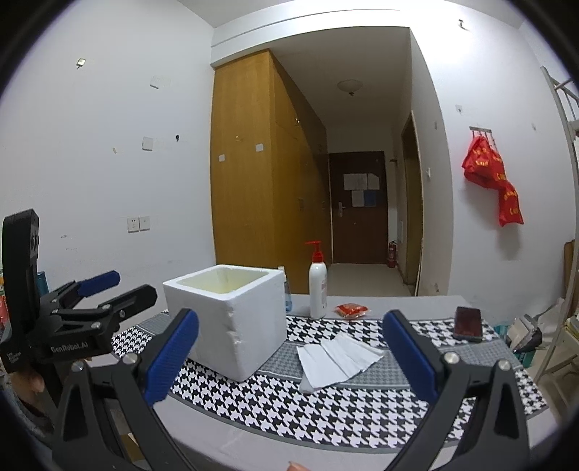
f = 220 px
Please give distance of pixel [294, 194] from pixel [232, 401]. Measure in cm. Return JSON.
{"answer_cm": 200.0}
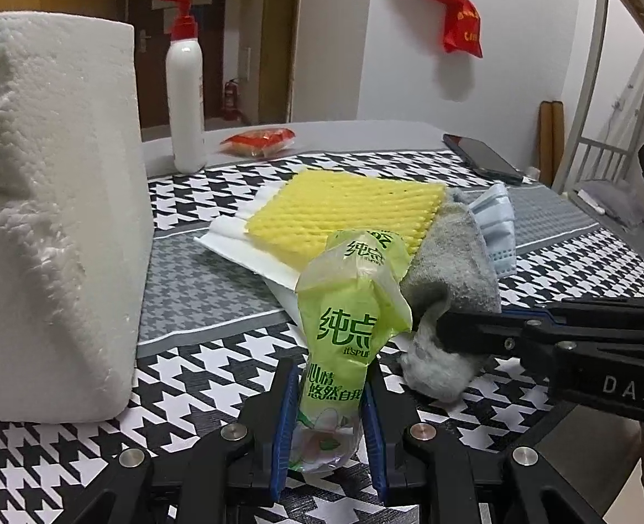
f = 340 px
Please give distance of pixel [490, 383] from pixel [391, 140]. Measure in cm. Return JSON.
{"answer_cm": 41.5}
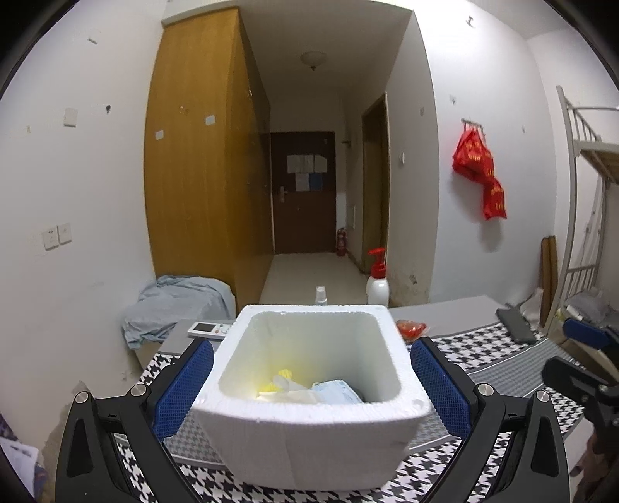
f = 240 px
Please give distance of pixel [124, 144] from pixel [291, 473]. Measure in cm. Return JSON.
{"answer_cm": 158.7}
